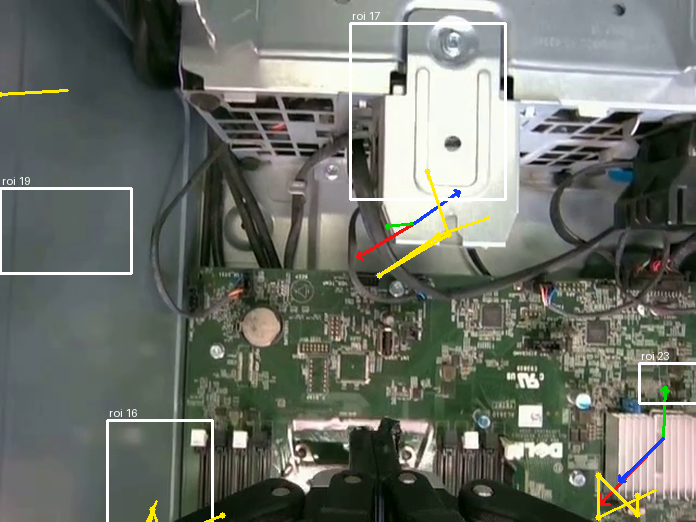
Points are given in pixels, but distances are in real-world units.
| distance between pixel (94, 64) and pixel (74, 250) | 63 millimeters |
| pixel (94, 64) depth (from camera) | 143 millimeters |
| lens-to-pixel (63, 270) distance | 129 millimeters |
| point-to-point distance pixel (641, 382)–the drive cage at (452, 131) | 185 millimeters |
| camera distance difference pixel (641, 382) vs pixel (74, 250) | 99 millimeters |
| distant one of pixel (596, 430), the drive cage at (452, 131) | pixel (596, 430) |
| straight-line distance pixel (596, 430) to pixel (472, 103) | 190 millimeters |
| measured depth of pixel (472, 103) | 152 millimeters |
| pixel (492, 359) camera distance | 232 millimeters |
